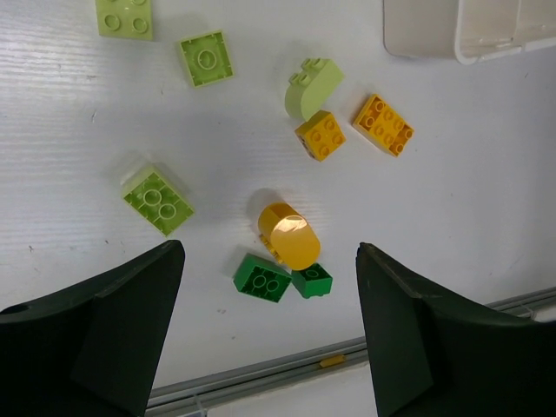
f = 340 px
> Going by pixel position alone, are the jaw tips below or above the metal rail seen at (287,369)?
Above.
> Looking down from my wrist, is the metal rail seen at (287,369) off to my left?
No.
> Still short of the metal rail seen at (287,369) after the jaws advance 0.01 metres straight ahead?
Yes.
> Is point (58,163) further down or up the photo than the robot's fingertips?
Up.
